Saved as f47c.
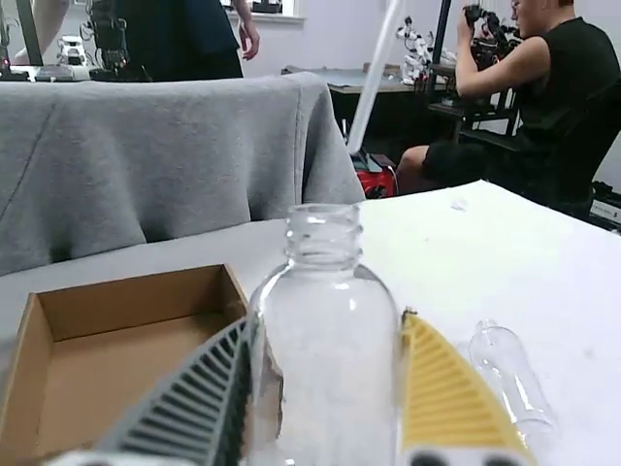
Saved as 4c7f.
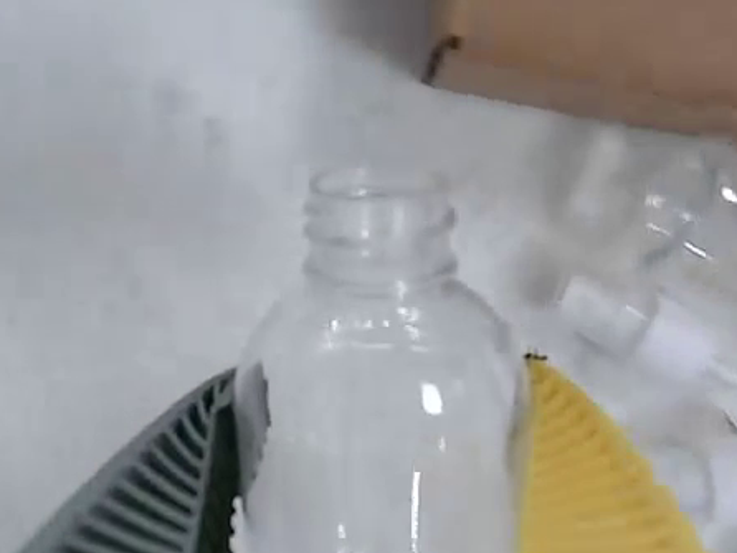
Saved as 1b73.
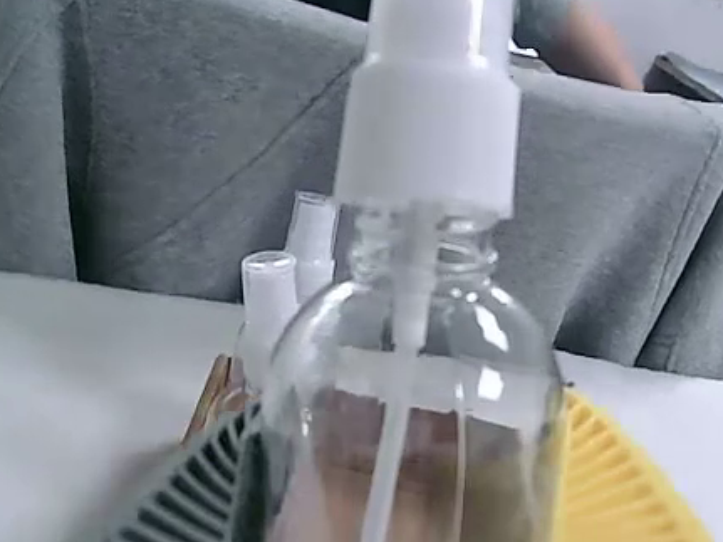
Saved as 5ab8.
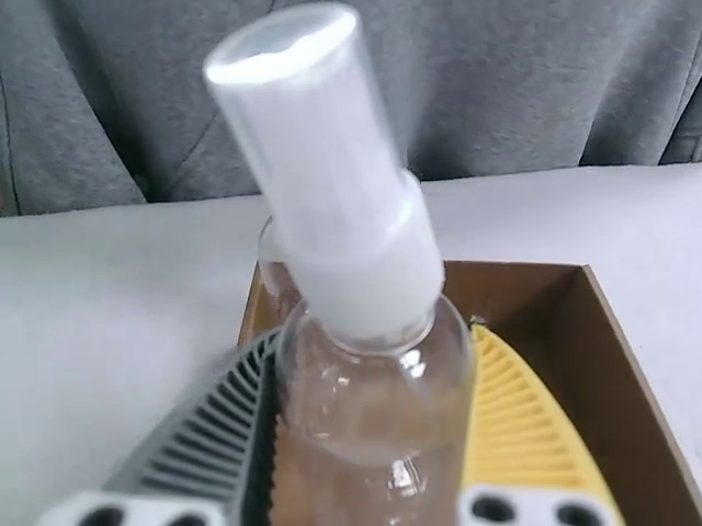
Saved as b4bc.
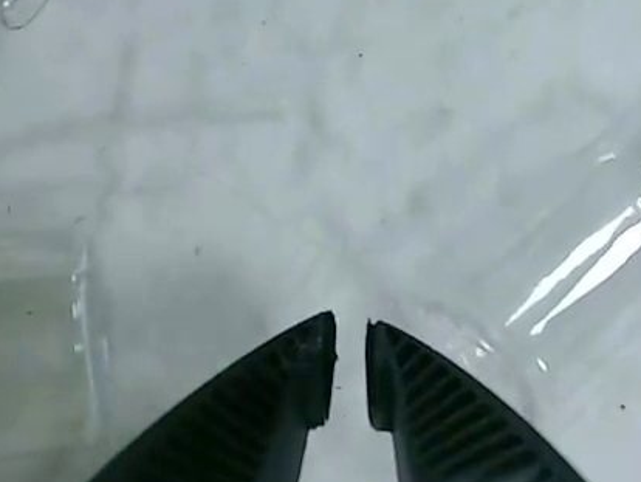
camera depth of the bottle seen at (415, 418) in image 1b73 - 4 inches
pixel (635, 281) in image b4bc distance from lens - 7 inches
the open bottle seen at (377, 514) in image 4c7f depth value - 4 inches
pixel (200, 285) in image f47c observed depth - 15 inches
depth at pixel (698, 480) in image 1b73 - 17 inches
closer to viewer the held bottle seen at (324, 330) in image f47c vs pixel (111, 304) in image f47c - the held bottle seen at (324, 330) in image f47c
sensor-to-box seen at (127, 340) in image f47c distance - 14 inches
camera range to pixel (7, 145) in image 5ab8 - 11 inches
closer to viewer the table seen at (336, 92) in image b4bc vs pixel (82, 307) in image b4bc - pixel (82, 307) in image b4bc
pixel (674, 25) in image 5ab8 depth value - 12 inches
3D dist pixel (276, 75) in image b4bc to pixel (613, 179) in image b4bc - 4 inches
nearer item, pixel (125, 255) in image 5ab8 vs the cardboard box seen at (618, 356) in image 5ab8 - the cardboard box seen at (618, 356) in image 5ab8
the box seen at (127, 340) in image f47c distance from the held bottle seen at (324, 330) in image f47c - 12 inches
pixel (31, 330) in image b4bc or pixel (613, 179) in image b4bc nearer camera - pixel (31, 330) in image b4bc
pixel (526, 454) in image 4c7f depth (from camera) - 4 inches
